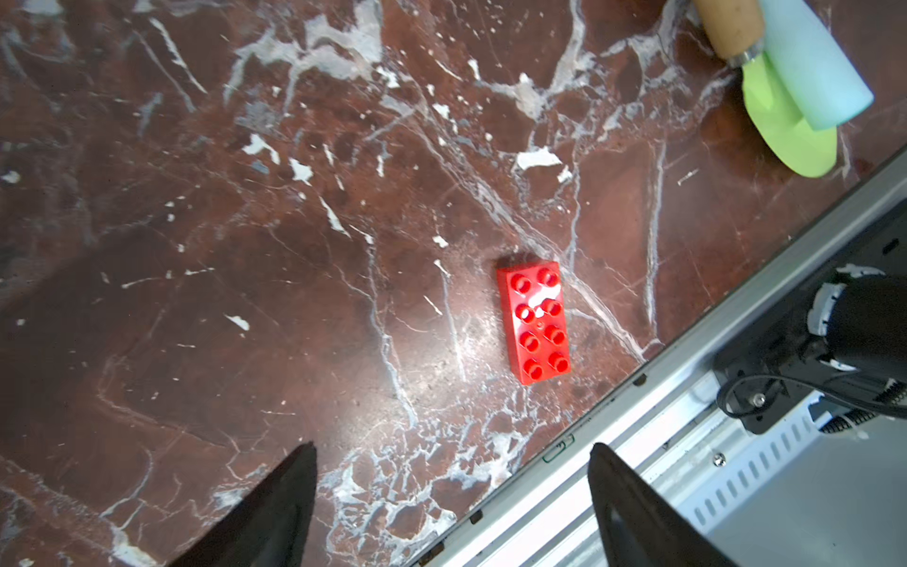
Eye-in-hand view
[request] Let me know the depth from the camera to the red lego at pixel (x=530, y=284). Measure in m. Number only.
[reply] 0.176
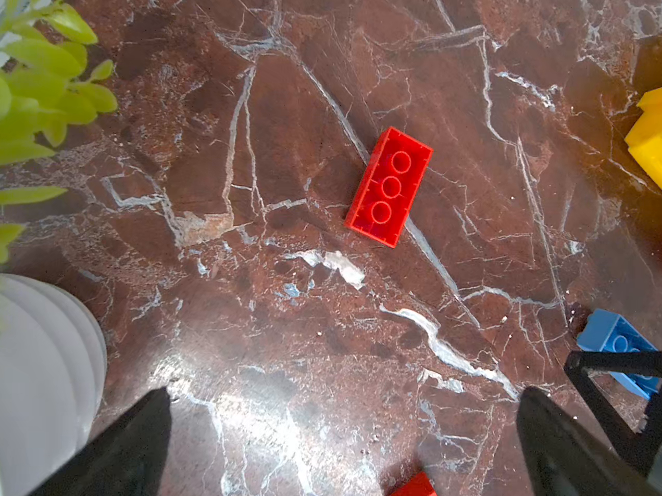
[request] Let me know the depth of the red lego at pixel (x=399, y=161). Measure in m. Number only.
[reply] 0.224
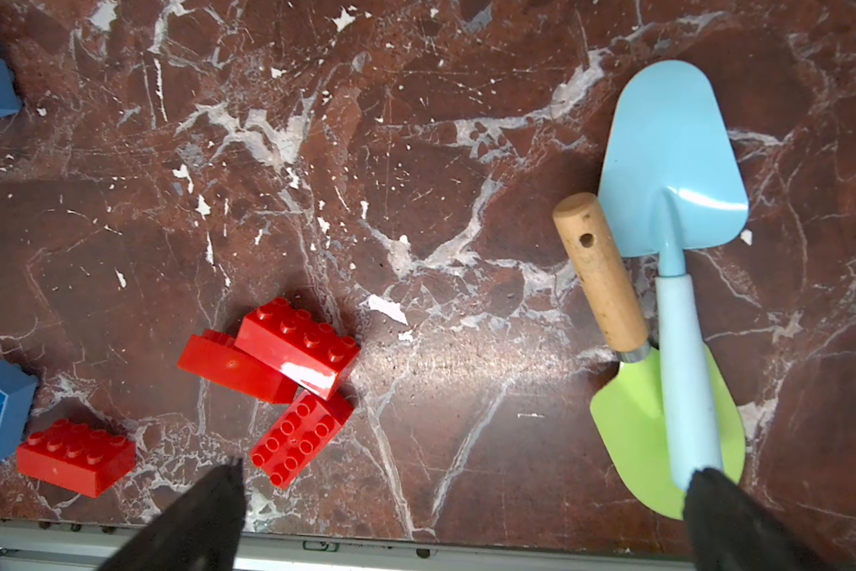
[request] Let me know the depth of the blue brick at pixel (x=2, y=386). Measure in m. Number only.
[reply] 0.316
